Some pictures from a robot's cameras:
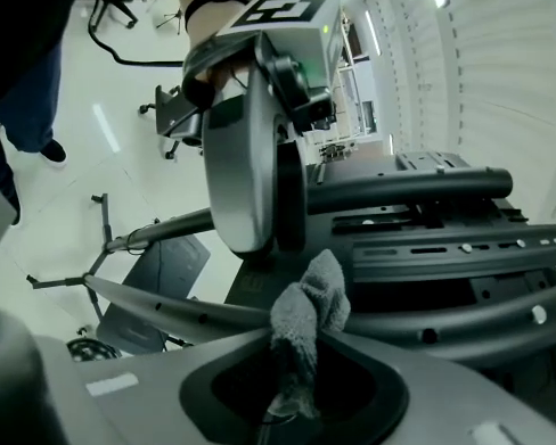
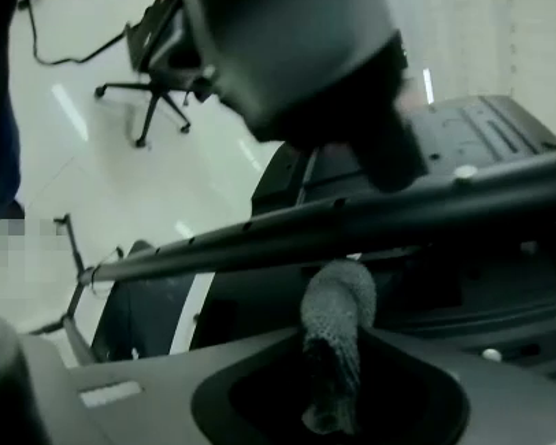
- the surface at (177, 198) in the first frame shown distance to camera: 128.4 centimetres
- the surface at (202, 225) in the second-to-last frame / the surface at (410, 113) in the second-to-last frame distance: 450.9 centimetres
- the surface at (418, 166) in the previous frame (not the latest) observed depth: 29.7 centimetres
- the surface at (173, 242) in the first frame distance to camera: 59.8 centimetres
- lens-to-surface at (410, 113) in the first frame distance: 278.0 centimetres
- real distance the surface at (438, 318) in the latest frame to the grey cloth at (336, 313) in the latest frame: 7.8 centimetres
